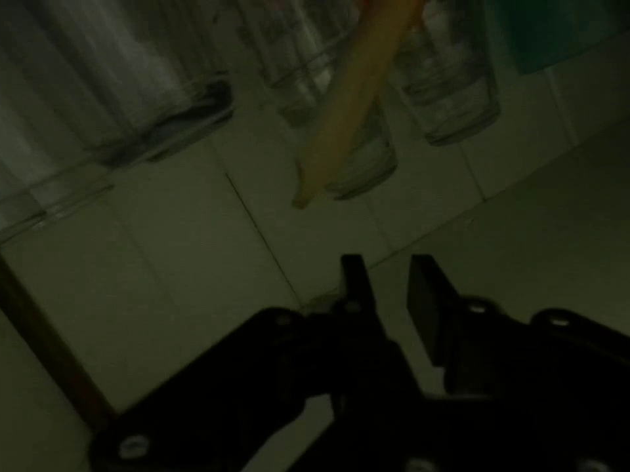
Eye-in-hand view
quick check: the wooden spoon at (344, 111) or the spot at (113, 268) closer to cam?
the wooden spoon at (344, 111)
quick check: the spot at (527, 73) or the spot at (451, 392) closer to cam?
the spot at (451, 392)
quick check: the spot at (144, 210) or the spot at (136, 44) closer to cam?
the spot at (136, 44)
